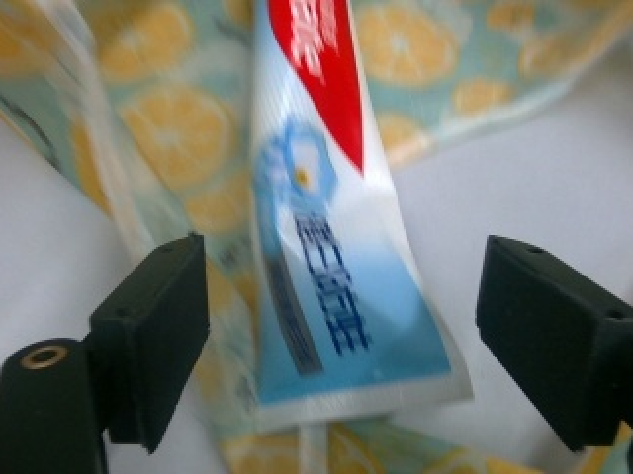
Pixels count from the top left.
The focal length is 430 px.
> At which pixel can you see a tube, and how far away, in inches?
(331, 245), 4.8 in
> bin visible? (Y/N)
N
